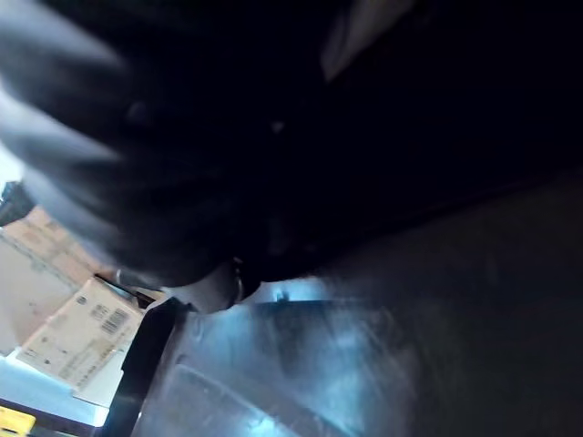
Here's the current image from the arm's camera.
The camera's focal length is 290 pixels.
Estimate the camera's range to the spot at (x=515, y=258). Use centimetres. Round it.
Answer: Approx. 6 centimetres.
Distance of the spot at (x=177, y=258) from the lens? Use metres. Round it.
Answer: Approx. 0.09 metres.
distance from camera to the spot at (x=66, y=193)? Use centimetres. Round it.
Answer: Approx. 7 centimetres.
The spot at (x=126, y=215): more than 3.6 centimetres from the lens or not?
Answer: Yep.
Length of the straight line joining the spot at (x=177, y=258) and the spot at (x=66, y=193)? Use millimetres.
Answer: Approx. 33 millimetres.
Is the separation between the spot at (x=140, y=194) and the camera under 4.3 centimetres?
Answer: Nope.
